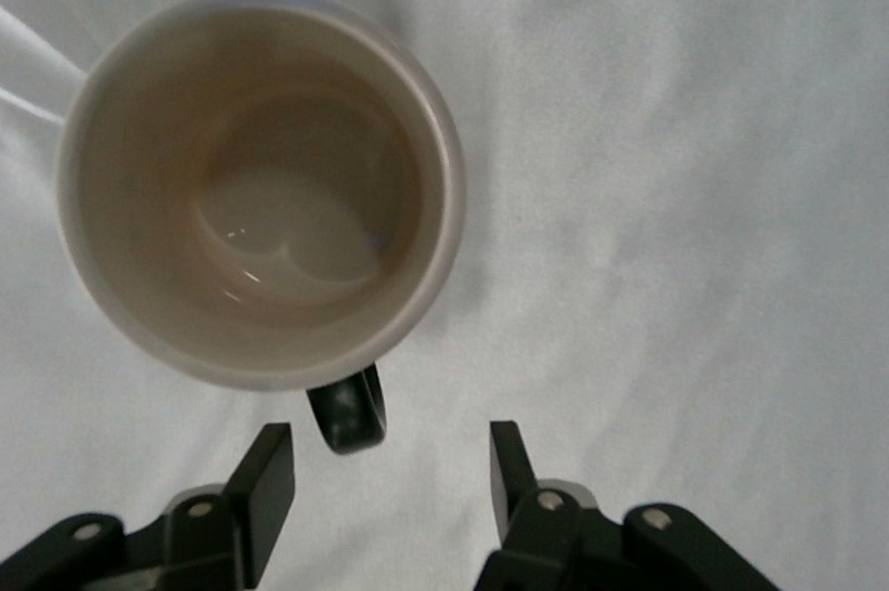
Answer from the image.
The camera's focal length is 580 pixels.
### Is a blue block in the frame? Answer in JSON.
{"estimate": false}

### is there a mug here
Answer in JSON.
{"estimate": true}

